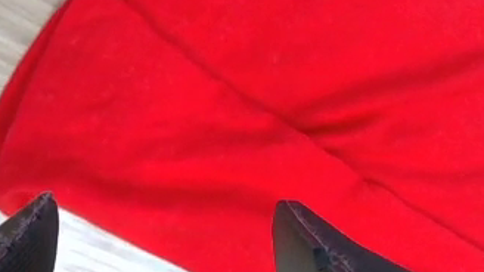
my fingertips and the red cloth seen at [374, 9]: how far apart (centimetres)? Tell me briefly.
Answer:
Close to 23.4 cm.
